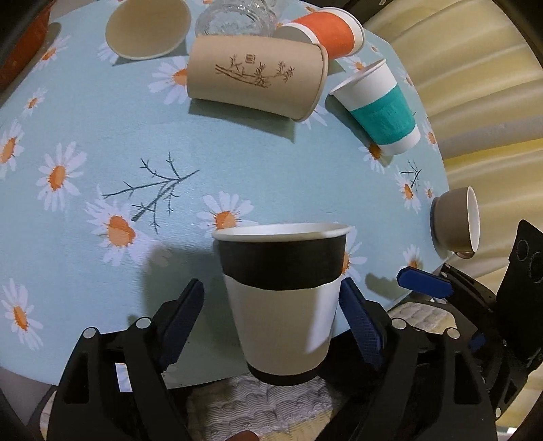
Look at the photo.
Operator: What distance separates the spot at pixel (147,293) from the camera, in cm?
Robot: 11.7 cm.
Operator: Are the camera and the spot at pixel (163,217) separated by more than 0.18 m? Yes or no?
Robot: No.
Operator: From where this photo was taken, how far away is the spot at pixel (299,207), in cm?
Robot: 16.4 cm.
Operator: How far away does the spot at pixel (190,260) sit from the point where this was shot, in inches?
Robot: 5.1 in.
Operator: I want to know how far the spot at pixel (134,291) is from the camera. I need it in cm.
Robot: 11.3 cm.
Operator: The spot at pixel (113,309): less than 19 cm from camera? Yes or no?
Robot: Yes.
